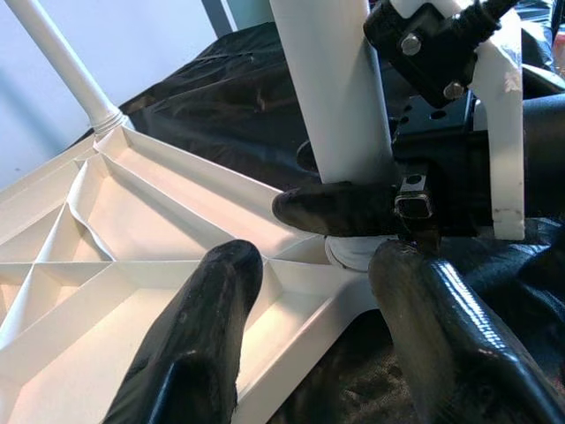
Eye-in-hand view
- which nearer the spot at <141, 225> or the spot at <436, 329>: the spot at <436, 329>
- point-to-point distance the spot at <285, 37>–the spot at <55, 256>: 242 millimeters
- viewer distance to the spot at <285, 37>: 132 millimeters
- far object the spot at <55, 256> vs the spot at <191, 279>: the spot at <55, 256>
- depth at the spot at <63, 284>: 260 millimeters
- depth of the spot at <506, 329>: 62 millimeters
